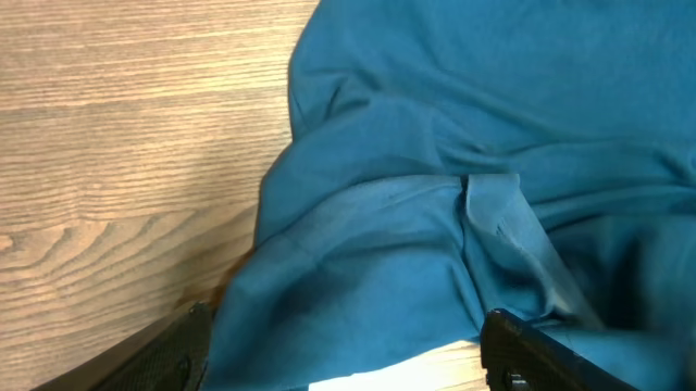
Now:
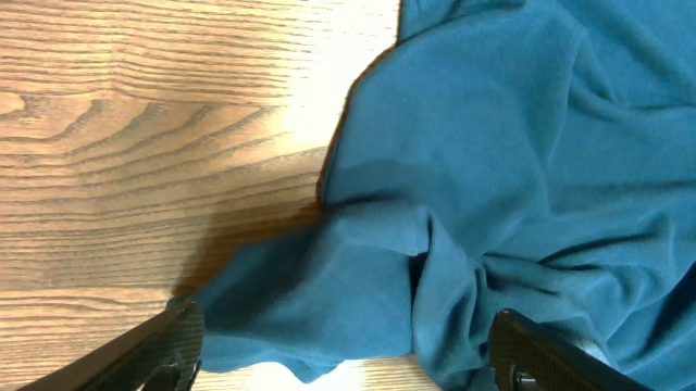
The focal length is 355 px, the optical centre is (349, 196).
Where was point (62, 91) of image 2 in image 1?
[41, 227]
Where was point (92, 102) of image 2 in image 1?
[64, 230]
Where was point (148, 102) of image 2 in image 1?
[107, 222]
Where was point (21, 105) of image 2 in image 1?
[10, 243]
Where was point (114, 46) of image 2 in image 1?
[78, 186]
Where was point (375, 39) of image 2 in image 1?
[277, 142]
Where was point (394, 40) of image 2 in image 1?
[291, 140]
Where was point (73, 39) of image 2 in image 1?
[47, 187]
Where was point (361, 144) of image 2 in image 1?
[280, 225]
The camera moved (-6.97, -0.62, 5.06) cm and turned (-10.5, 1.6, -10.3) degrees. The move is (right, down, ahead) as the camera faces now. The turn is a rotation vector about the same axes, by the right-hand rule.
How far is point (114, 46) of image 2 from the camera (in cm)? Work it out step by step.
Match in image 1: (78, 186)
Lens distortion: small
Without the rotation = (78, 186) rotated by (10.5, -1.6, 10.3) degrees = (64, 66)
Parallax in x = 64 - 114 = -50 px
Pixels from centre = 64 - 349 = -285 px
Depth = (focal length * move right - pixels from centre * move ahead) / parallax = (355 * (-6.97) - (-285) * 5.06) / (-50) = (-2474.35 - (-1442.1)) / (-50) = -1032.25 / (-50) = 20.6 cm
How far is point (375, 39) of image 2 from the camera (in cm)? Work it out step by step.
Match in image 1: (277, 142)
Lens distortion: small
Without the rotation = (277, 142) rotated by (10.5, -1.6, 10.3) degrees = (280, 59)
Parallax in x = 280 - 375 = -95 px
Pixels from centre = 280 - 349 = -69 px
Depth = (focal length * move right - pixels from centre * move ahead) / parallax = (355 * (-6.97) - (-69) * 5.06) / (-95) = (-2474.35 - (-349.14)) / (-95) = -2125.21 / (-95) = 22.4 cm
